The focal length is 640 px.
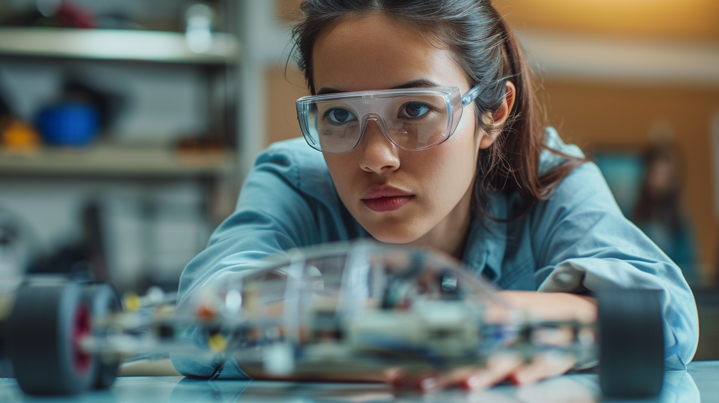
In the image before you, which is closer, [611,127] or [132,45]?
[132,45]

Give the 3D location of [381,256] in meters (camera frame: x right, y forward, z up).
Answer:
(0.02, 0.47, -0.04)

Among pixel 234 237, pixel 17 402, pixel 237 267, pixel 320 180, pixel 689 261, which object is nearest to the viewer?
pixel 17 402

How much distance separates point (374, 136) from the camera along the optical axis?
2.39 feet

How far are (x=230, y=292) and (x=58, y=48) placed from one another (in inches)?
83.5

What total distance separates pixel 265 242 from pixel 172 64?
6.20ft

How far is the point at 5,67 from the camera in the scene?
246 cm

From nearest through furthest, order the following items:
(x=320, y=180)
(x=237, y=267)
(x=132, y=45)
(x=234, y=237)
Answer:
(x=237, y=267), (x=234, y=237), (x=320, y=180), (x=132, y=45)

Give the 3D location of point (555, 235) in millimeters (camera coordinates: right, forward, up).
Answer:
(271, 883, -47)

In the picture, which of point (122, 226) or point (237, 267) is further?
point (122, 226)

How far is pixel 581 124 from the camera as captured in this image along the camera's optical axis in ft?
10.2

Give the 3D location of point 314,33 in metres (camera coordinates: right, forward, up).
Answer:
(-0.06, 0.89, 0.23)

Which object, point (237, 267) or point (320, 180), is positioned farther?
point (320, 180)

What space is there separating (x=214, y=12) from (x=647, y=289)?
91.9 inches

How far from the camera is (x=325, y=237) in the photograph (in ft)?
3.33

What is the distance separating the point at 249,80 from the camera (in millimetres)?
2482

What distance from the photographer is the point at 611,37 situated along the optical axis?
3.14 meters

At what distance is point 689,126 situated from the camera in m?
3.22

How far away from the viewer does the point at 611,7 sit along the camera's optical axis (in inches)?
125

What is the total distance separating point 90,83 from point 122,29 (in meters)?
0.26

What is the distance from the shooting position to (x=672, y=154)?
317cm

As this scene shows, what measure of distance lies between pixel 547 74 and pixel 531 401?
275cm

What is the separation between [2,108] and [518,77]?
6.37 ft
